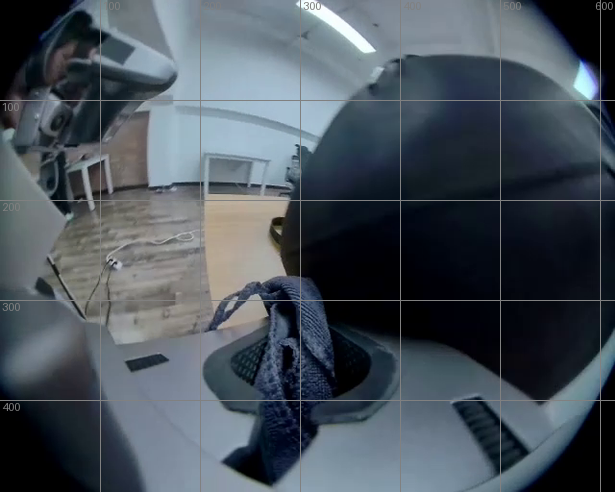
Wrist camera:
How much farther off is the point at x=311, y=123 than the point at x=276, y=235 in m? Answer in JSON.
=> {"estimate_m": 2.45}
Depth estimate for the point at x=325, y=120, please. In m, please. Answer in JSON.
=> {"estimate_m": 2.83}
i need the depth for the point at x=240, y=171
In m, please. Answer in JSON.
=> {"estimate_m": 2.80}
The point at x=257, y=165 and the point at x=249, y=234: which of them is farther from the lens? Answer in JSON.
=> {"estimate": "point at x=257, y=165"}
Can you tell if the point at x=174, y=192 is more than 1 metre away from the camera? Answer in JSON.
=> {"estimate": true}
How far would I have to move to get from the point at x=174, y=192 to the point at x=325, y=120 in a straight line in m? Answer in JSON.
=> {"estimate_m": 3.56}
